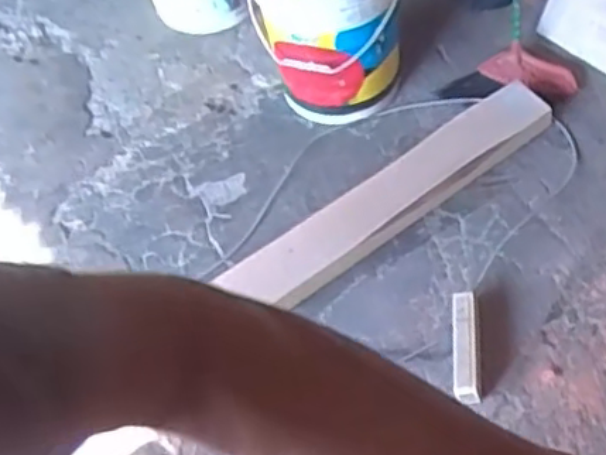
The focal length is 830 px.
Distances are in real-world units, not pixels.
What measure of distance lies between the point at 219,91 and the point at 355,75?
0.358 meters

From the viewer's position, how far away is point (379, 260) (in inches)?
63.72

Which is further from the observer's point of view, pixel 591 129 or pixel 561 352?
pixel 591 129

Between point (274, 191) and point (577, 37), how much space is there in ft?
2.554

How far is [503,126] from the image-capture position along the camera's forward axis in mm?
1713

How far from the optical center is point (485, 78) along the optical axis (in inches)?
72.04

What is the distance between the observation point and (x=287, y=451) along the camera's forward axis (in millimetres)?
409

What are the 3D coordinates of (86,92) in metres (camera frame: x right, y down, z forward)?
(-0.474, -0.303, 1.943)

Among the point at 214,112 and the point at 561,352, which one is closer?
the point at 561,352

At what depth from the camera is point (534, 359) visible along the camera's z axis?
57.26 inches

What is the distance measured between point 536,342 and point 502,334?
6.3 centimetres

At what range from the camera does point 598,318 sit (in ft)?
4.852

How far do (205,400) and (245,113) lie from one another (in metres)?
1.548

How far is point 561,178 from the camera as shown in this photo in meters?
1.689

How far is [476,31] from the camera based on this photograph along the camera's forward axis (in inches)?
76.43

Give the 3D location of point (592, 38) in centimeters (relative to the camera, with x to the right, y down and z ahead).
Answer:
(65.7, -42.9, 180.6)

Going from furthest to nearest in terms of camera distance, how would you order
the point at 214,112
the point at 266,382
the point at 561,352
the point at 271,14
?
the point at 214,112
the point at 271,14
the point at 561,352
the point at 266,382

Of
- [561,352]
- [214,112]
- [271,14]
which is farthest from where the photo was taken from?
[214,112]

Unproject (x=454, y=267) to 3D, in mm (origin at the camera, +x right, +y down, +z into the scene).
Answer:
(297, 79, 1599)

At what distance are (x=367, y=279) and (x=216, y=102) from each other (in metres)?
0.593

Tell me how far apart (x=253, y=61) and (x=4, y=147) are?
564 mm

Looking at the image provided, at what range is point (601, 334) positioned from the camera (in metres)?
1.461
